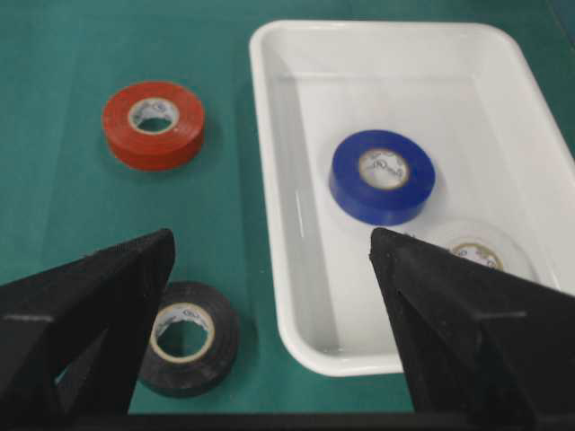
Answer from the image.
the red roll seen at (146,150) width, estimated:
6.9 cm
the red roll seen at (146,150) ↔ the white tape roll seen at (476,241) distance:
22.9 cm
